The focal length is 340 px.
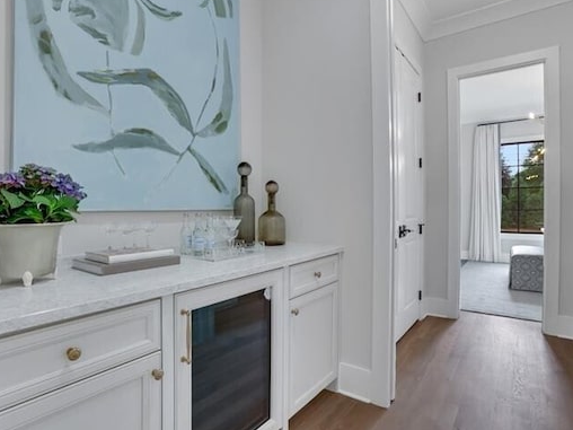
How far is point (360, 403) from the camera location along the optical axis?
190 cm

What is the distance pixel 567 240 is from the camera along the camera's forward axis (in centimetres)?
294

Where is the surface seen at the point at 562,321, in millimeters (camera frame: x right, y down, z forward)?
(2332, 893, 2950)

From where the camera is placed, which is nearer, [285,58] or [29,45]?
[29,45]

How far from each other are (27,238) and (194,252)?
2.31ft

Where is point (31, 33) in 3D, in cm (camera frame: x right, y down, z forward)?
(-95, -68, 121)

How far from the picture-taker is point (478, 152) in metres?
6.66

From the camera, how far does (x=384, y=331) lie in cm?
187

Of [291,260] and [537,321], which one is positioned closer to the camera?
[291,260]

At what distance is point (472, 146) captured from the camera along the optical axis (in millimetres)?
6832

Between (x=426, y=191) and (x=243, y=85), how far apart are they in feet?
7.52

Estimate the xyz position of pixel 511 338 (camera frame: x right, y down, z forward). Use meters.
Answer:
(1.86, 1.01, 2.88)

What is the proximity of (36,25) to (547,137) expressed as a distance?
3.68 metres

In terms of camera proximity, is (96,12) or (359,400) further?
(359,400)

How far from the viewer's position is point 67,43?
4.30 ft

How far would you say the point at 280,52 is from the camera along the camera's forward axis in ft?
7.22

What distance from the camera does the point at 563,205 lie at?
9.64 feet

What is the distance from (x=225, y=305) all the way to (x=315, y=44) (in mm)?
1647

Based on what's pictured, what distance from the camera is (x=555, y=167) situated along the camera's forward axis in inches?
116

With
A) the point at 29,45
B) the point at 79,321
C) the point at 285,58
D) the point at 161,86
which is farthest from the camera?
the point at 285,58

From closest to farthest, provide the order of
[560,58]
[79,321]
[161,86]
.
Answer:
[79,321] → [161,86] → [560,58]

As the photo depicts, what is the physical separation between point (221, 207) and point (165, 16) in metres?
1.03

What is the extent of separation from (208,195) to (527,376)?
2.32 m
